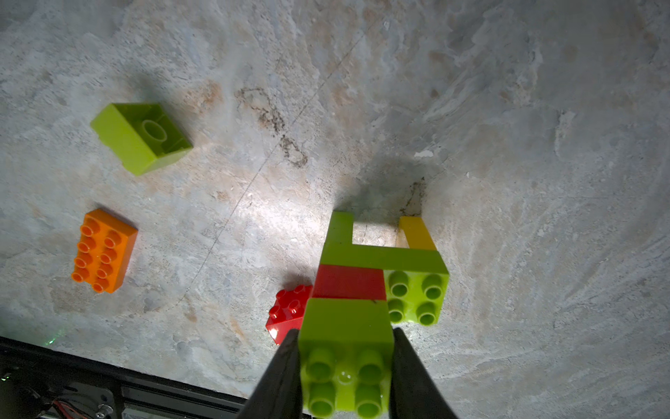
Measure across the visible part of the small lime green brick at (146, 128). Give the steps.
Real size ≈ 3.5 cm
Opposite edges: (116, 154), (165, 114)
Apparent size = √((165 − 116)² + (154 − 114)²) = 63 px
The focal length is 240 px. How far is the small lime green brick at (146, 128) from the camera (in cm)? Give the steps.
Depth = focal length × real size / apparent size = 240 × 3.5 / 63 = 13.3 cm
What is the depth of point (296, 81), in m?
0.138
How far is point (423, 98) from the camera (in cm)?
14.0
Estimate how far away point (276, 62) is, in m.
0.135
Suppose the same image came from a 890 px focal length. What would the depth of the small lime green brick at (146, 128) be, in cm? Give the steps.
Depth = focal length × real size / apparent size = 890 × 3.5 / 63 = 49.4 cm
